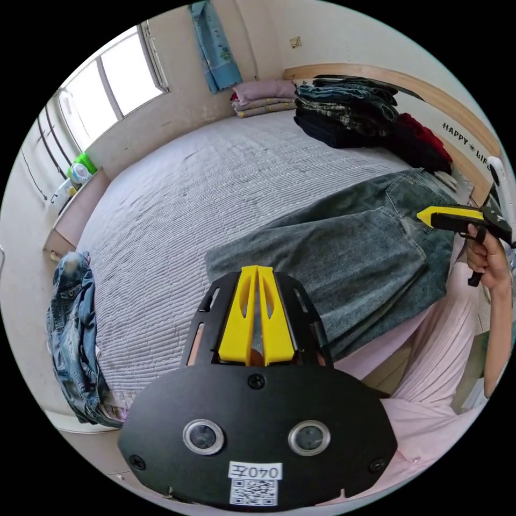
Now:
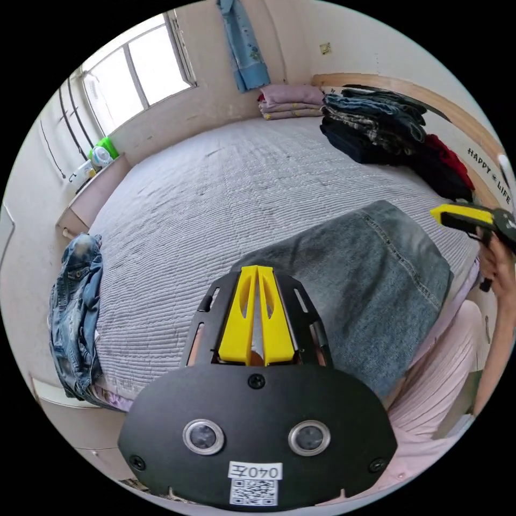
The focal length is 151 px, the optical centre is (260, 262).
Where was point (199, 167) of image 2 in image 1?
[178, 170]
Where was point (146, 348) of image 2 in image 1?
[148, 353]
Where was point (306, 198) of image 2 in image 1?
[287, 185]
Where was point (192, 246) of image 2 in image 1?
[182, 244]
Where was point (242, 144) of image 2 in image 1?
[218, 143]
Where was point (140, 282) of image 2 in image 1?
[133, 289]
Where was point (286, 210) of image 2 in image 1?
[269, 198]
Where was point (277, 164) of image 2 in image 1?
[255, 157]
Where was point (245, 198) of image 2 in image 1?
[228, 192]
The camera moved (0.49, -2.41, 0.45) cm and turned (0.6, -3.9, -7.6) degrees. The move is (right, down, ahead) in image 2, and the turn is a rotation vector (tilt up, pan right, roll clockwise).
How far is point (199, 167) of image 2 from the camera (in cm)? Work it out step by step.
Same point in image 1: (178, 170)
Lens distortion: too large to triangulate
Estimated depth ≈ 66.4 cm
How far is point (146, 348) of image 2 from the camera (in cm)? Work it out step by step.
Same point in image 1: (148, 353)
Lens distortion: too large to triangulate
Estimated depth ≈ 23.1 cm
